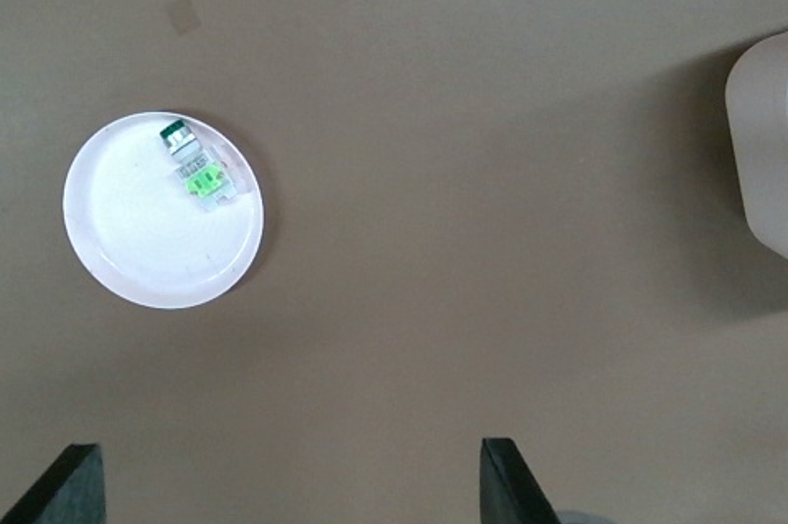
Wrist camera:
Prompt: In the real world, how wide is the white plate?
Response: 7.3 inches

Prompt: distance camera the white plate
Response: 24.0 inches

